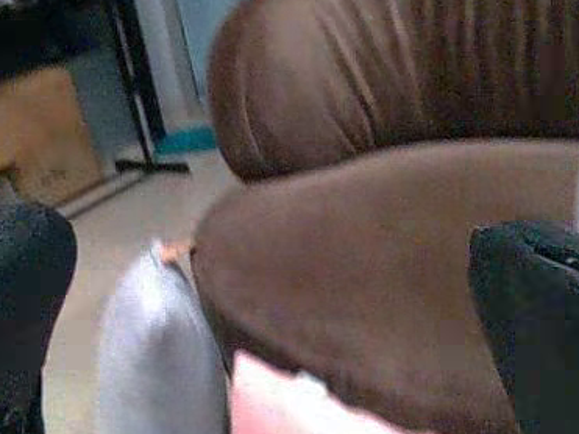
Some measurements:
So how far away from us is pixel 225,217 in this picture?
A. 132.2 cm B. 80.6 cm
B. 80.6 cm
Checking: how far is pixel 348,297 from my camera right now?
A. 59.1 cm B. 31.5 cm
A. 59.1 cm
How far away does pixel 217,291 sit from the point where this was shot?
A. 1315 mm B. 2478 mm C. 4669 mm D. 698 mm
D. 698 mm
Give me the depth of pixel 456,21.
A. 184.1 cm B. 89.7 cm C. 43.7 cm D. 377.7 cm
B. 89.7 cm
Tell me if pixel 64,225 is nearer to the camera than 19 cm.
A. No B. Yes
B. Yes
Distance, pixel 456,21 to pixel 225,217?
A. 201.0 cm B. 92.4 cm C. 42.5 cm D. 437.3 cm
C. 42.5 cm
